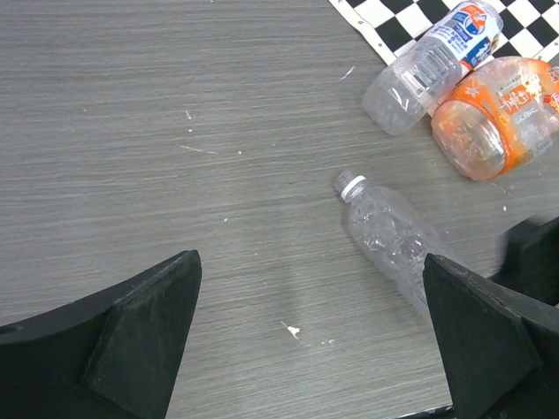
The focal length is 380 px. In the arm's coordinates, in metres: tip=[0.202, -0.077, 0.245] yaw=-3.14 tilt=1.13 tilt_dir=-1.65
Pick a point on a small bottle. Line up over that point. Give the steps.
Small bottle: at (396, 238)
Where the gripper would land: (271, 291)
Offset right in the image ≈ 0.129 m
Offset up in the image ≈ 0.056 m
Image right, in the arm's axes = (cos(yaw), sin(yaw)) = (cos(-3.14), sin(-3.14)) = (-1.000, -0.002)
Image up, in the arm's axes = (-sin(yaw), cos(yaw)) = (0.002, -1.000)
Move = offset right × image right + offset up × image up = 0.129 × (-1.000, -0.002) + 0.056 × (0.002, -1.000) = (-0.129, -0.056) m
New position = tip + move = (0.202, -0.077) + (-0.129, -0.056) = (0.073, -0.133) m
Length of the move = √((-0.129)² + (-0.056)²) = 0.141 m
Already lined up (within 0.02 m)? 0.141 ≥ 0.02, so no
